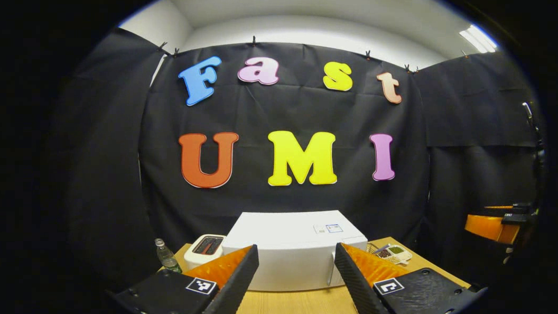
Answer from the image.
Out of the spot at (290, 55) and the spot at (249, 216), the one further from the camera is the spot at (290, 55).
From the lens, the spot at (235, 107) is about 0.771 meters away.
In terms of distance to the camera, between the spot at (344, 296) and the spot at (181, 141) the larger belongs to the spot at (181, 141).
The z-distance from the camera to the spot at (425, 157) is 0.762 meters.
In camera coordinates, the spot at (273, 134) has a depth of 0.777 meters.
